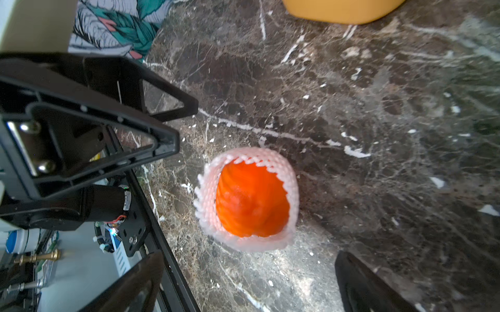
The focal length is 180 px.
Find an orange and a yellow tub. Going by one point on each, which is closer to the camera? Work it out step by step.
Orange: at (252, 206), depth ≈ 13.9 cm
Yellow tub: at (334, 11), depth ≈ 17.6 cm
Comparison: 13.9 < 17.6
Closer: orange
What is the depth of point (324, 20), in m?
0.198
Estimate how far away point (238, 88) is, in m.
0.263
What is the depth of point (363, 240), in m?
0.148
